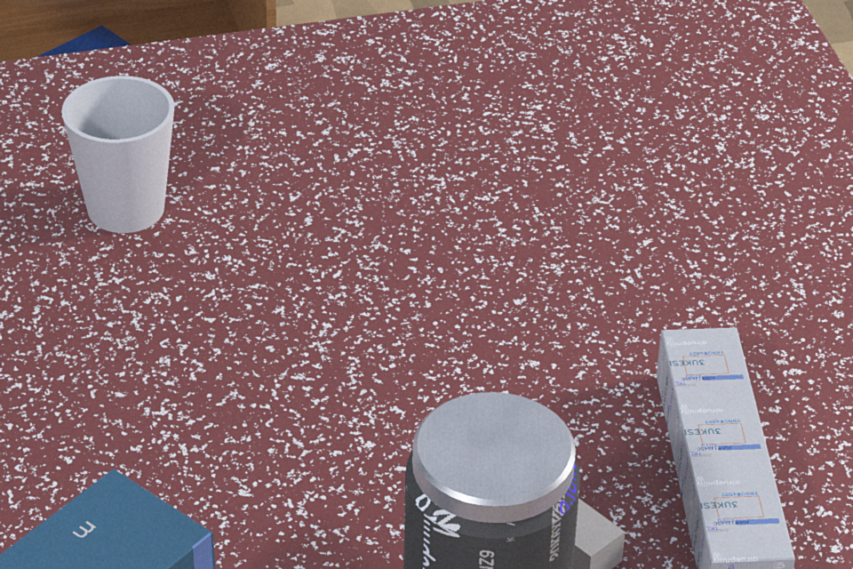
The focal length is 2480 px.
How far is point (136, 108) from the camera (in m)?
1.52
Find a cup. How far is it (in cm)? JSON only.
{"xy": [121, 149], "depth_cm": 147.1}
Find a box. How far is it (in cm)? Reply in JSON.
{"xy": [721, 452], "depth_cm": 133.4}
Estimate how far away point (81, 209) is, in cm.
154.1
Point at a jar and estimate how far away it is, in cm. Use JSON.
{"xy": [491, 487], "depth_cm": 114.7}
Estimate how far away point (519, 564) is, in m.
1.16
